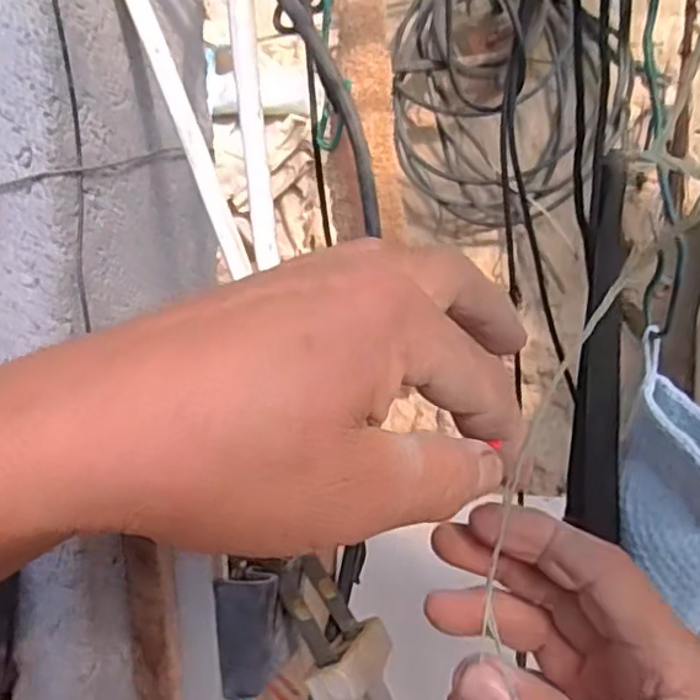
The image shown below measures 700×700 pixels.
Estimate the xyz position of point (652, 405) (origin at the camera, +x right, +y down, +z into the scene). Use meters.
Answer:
(0.155, 0.029, 0.377)

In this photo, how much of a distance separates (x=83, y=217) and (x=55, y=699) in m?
0.217

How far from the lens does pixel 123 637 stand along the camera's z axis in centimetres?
32.6

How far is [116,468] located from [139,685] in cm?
22.9

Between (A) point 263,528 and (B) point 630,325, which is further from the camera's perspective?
(B) point 630,325

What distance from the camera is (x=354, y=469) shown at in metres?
0.170

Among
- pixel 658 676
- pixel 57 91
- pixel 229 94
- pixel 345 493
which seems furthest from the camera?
pixel 229 94

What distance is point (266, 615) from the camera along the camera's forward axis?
1.072ft

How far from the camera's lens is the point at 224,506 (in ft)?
0.518

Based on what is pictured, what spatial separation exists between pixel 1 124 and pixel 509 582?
0.278m

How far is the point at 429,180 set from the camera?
2.585 feet

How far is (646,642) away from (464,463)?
0.090 meters

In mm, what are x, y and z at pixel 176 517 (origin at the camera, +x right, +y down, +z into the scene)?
(-38, 37, 156)

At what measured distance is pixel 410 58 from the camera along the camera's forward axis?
2.475 ft

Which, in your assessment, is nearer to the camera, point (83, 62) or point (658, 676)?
point (658, 676)

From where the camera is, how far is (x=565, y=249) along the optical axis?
29.74 inches

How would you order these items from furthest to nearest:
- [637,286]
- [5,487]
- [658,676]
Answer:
[637,286], [658,676], [5,487]

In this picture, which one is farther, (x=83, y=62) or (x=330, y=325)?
(x=83, y=62)

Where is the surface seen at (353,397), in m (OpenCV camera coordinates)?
(0.001, 0.011, 0.169)

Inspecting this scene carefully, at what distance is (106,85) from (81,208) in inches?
2.35

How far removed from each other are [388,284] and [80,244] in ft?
0.550

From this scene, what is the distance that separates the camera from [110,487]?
0.151m

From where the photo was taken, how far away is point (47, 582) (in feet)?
1.025
